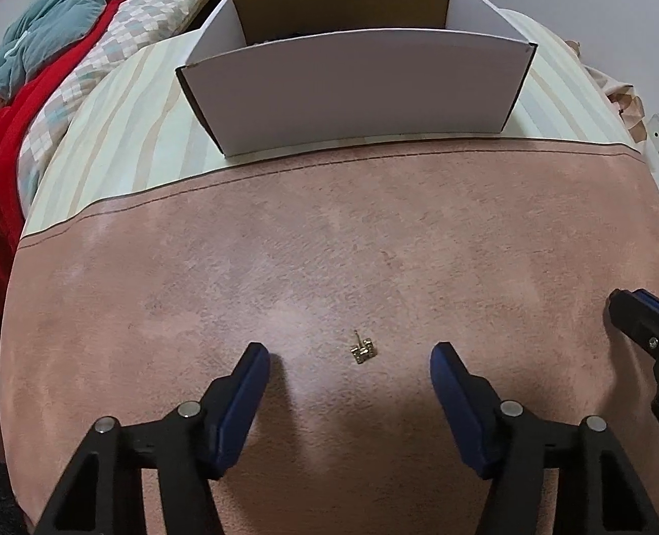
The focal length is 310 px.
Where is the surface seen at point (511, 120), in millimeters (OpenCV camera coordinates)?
(125, -103, 171)

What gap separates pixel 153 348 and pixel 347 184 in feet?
0.44

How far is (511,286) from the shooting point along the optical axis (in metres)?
0.13

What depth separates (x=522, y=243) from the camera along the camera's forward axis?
137 mm

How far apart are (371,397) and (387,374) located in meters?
0.01

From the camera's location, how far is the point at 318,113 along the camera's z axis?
15.2cm

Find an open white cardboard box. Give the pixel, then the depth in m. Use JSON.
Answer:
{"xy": [361, 88], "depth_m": 0.137}

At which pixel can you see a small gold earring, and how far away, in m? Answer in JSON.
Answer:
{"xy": [363, 351], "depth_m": 0.127}

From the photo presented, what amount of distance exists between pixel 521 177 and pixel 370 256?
0.10 m

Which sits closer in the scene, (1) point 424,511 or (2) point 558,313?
(1) point 424,511

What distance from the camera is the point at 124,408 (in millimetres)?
126

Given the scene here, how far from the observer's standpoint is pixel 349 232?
0.489 feet

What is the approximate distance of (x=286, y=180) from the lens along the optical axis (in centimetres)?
16.6

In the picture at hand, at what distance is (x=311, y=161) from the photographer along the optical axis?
169 millimetres

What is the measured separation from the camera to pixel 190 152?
0.610ft

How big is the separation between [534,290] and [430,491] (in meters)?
0.11

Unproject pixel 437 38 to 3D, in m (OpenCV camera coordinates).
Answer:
(0.048, -0.106, 0.108)

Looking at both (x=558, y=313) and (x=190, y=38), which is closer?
(x=558, y=313)

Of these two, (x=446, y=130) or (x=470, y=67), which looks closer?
(x=470, y=67)

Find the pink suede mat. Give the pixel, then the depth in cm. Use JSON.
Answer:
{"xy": [325, 236], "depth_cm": 15.0}
